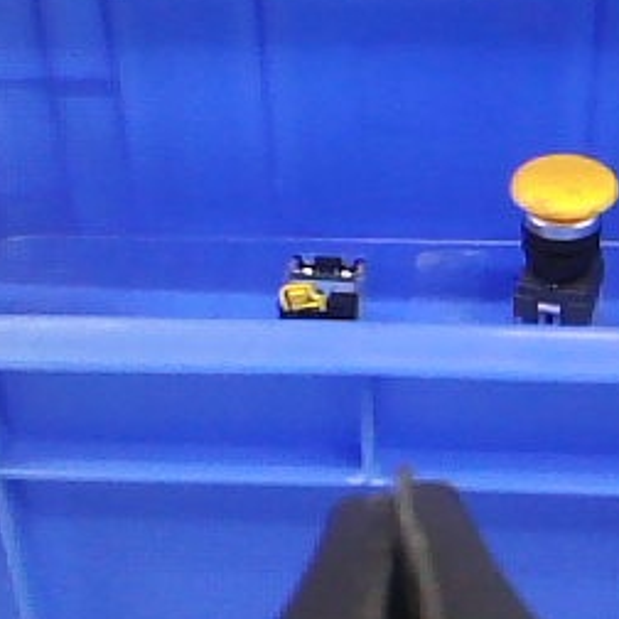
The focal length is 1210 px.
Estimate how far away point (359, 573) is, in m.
0.094
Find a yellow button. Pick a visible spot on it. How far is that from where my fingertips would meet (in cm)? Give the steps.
Where the fingertips would meet: pixel (404, 581), depth: about 11.7 cm
Yellow button: pixel (563, 190), depth: about 43.4 cm
Forward = object depth - fingertip depth = 43.4 - 11.7 = 31.7 cm
Right of the fingertips: about 6.5 cm
Down from the fingertips: about -5.3 cm
Total distance = sqrt(forward^2 + right^2 + down^2) = sqrt(31.7^2 + 6.5^2 + (-5.3)^2) = 32.8 cm
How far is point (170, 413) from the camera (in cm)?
21.6
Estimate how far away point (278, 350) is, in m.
0.206
